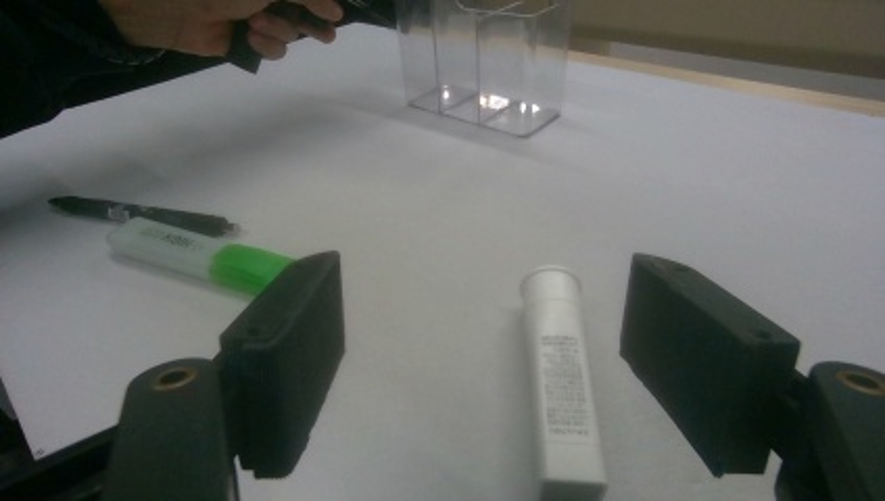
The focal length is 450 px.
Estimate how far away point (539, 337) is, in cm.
17.1
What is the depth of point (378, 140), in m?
0.357
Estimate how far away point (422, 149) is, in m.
0.340
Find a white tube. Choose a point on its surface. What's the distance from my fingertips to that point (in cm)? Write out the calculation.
Where the fingertips would meet: at (477, 285), depth ≈ 11.2 cm
White tube: at (564, 385), depth ≈ 15.5 cm
Forward = object depth - fingertip depth = 15.5 - 11.2 = 4.3 cm
Right of the fingertips ≈ 3.3 cm
Down from the fingertips ≈ 3.7 cm
Straight-line distance = √(forward² + right² + down²) = √(4.3² + 3.3² + 3.7²) = 6.6 cm
